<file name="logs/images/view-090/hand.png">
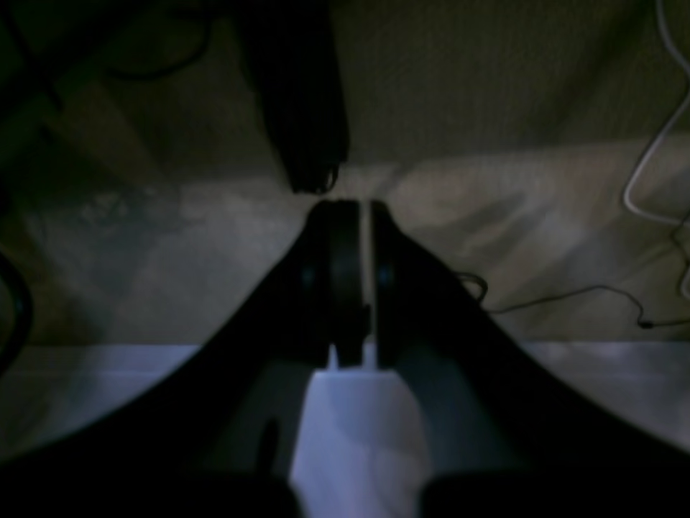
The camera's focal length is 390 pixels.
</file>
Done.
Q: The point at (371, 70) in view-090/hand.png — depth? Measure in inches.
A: about 22.6 in
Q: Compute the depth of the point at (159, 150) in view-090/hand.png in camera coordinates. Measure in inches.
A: about 28.3 in
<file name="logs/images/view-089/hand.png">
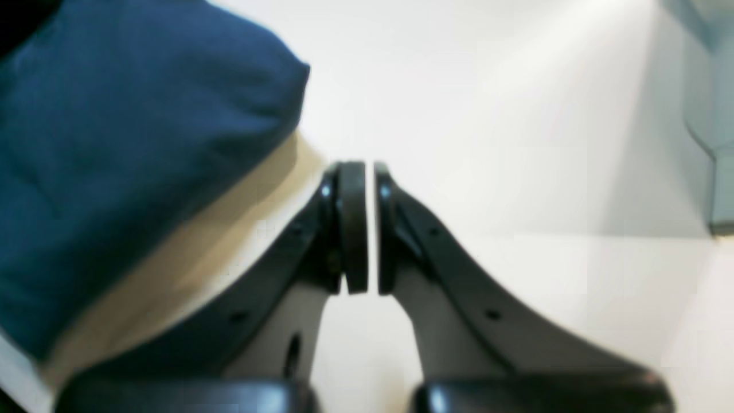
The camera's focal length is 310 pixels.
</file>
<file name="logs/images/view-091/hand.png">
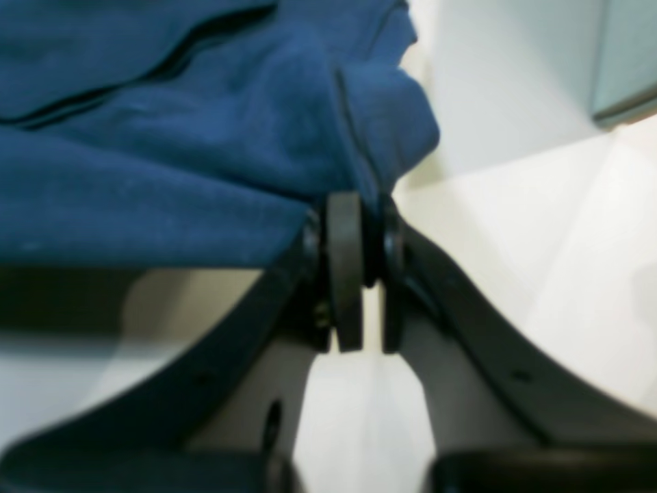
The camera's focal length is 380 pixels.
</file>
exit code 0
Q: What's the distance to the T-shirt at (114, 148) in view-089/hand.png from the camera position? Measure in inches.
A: about 6.2 in
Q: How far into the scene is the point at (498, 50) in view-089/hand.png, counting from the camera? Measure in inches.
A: about 11.7 in
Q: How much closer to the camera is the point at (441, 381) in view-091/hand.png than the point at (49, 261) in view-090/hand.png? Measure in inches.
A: 35.4 in
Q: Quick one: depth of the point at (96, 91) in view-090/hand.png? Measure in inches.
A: about 25.6 in
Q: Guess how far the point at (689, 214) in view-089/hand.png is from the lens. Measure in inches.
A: about 12.2 in
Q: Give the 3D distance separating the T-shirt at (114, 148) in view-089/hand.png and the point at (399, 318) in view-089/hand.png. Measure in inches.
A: about 7.4 in
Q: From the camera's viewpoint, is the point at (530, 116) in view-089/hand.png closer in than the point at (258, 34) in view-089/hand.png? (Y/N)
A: N
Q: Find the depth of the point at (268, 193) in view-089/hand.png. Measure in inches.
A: about 8.2 in
